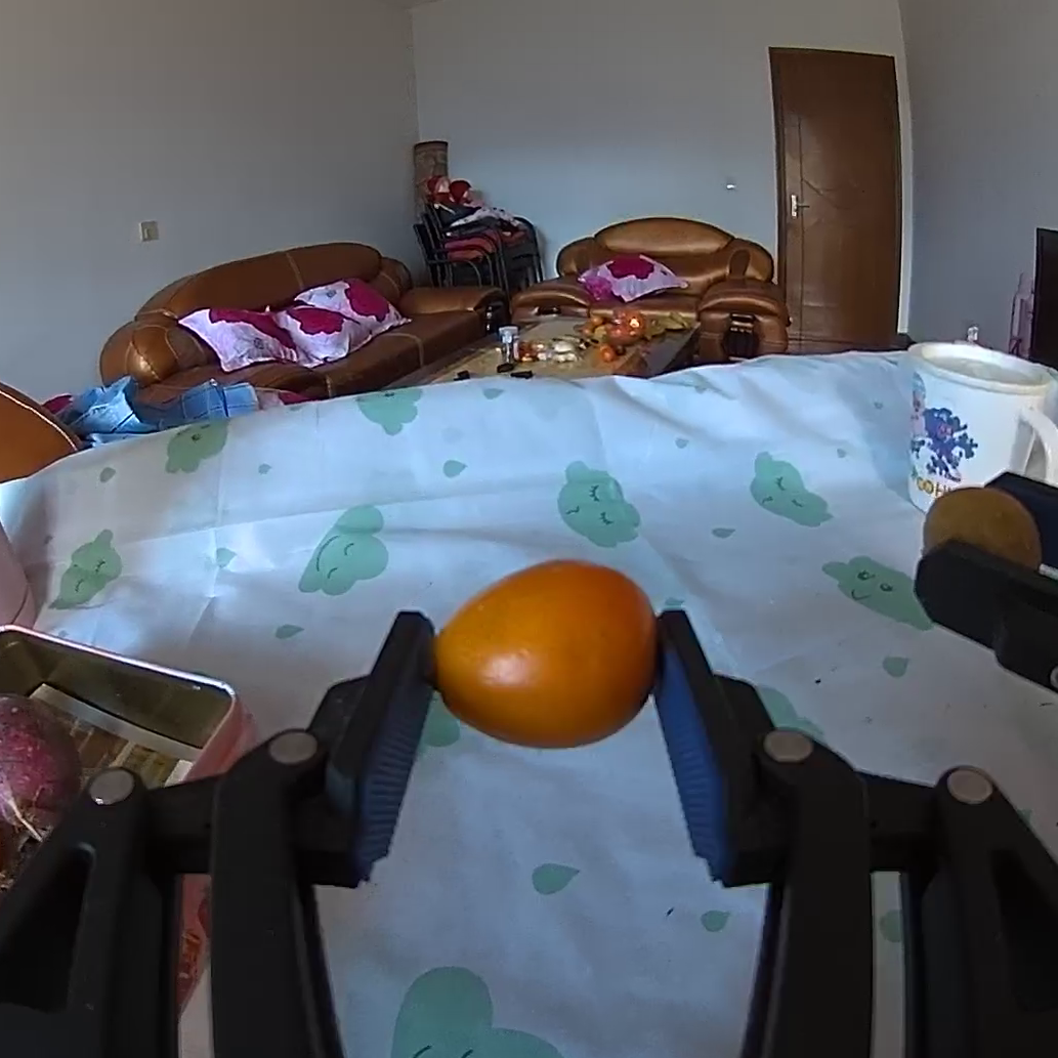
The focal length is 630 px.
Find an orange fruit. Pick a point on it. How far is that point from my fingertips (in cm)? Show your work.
Where the fingertips would meet: at (539, 632), depth ≈ 13.1 cm
Orange fruit: at (549, 658), depth ≈ 9.6 cm
Forward = object depth - fingertip depth = 9.6 - 13.1 = -3.5 cm
Right of the fingertips ≈ 0.2 cm
Down from the fingertips ≈ -0.5 cm
Straight-line distance = √(forward² + right² + down²) = √((-3.5)² + 0.2² + (-0.5)²) = 3.5 cm
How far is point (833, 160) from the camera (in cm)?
348.6
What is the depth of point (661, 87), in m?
3.614
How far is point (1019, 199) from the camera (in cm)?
203.5
